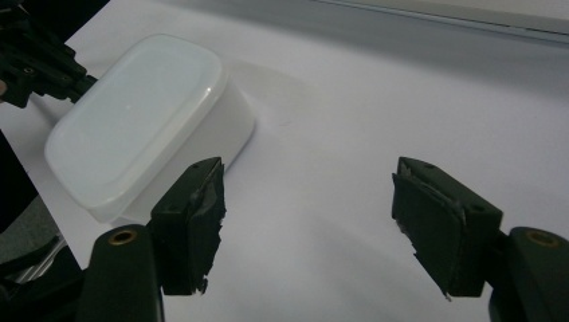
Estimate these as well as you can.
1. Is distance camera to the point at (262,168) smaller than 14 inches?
Yep.
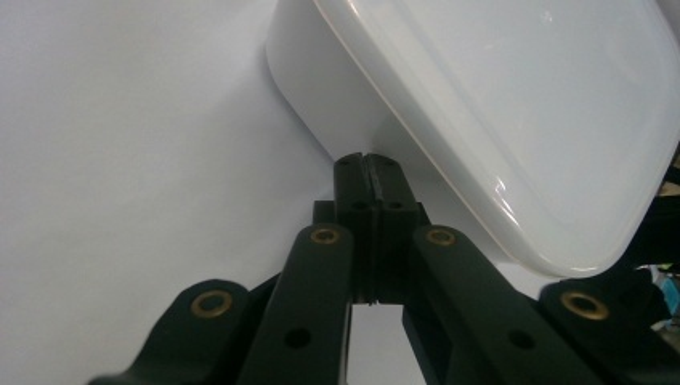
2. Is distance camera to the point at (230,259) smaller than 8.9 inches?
Yep.
